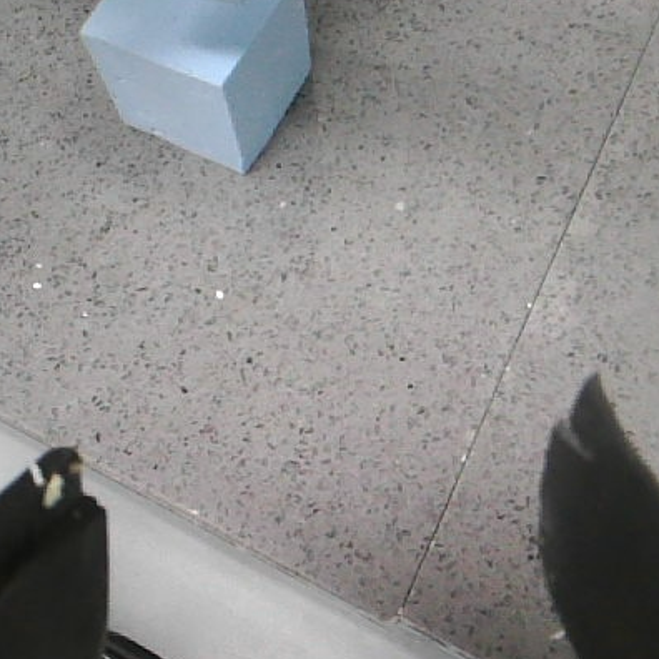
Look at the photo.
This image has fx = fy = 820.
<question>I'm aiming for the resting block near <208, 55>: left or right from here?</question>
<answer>left</answer>
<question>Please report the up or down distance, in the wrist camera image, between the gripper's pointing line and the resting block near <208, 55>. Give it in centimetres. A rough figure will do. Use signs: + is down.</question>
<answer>-4</answer>
